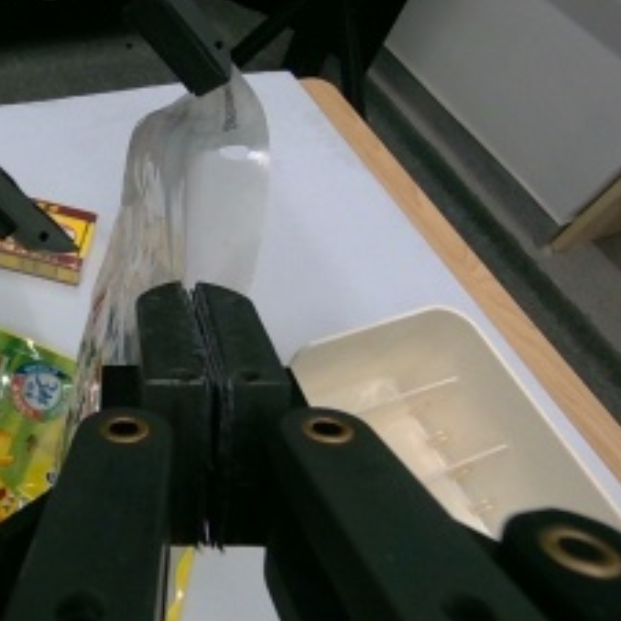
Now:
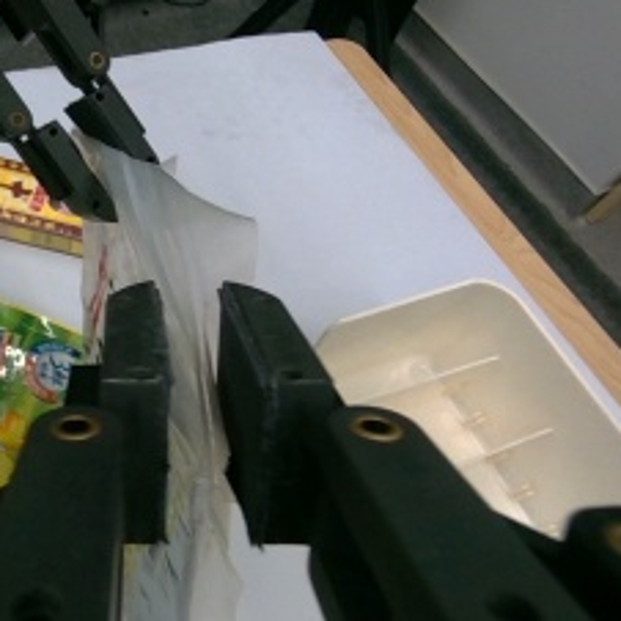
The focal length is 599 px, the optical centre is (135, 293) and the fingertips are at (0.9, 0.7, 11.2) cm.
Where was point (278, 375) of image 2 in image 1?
[235, 375]
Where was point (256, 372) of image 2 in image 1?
[216, 373]
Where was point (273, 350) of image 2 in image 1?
[234, 351]
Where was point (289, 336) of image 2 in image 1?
[253, 338]
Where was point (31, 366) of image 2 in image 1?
[18, 386]
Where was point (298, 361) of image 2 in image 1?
[258, 362]
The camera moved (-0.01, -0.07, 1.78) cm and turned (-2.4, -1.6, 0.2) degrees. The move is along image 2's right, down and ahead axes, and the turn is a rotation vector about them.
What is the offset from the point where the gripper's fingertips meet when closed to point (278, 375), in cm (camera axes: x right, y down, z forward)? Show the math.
Match in image 1: (235, 375)
Lens distortion: small
Without the rotation = (235, 375) rotated by (2.4, 1.6, -0.2) degrees = (252, 350)
Parallax in x = 252 − 278 = -26 px
Pixels from centre = 252 − 135 = 117 px
Depth = (focal length × move right − pixels from centre × move ahead) ÷ parallax = (599 × (-0.01) − 117 × 1.78) ÷ (-26) = (-5.99 − 208.26) ÷ (-26) = -214.25 ÷ (-26) = 8.2 cm
Right of the camera = (x − centre x) × depth ÷ focal length = (278 − 135) × 8.2 ÷ 599 = 2.0 cm
Down from the camera = (y − centre y) × depth ÷ focal length = (375 − 293) × 8.2 ÷ 599 = 1.1 cm
From the fingertips = (right, down, depth) − fingertips = (2.0, 1.1, 8.2) − (0.9, 0.7, 11.2) = (1.1, 0.4, -3.0) cm
Would closing now pinch that exact spot? maybe
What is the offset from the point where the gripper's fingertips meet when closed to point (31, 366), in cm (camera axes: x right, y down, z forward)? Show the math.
Match in image 1: (18, 386)
Lens distortion: small
Without the rotation = (18, 386) rotated by (2.4, 1.6, -0.2) degrees = (36, 360)
Parallax in y = 360 − 366 = -6 px, too small to triangulate
Depth ≈ 36.9 cm
Right of the camera = (x − centre x) × depth ÷ focal length = (31 − 135) × 36.9 ÷ 599 = -6.4 cm
Down from the camera = (y − centre y) × depth ÷ focal length = (366 − 293) × 36.9 ÷ 599 = 4.5 cm
From the fingertips = (right, down, depth) − fingertips = (-6.4, 4.5, 36.9) − (0.9, 0.7, 11.2) = (-7.3, 3.8, 25.7) cm
Would closing now pinch that exact spot? no
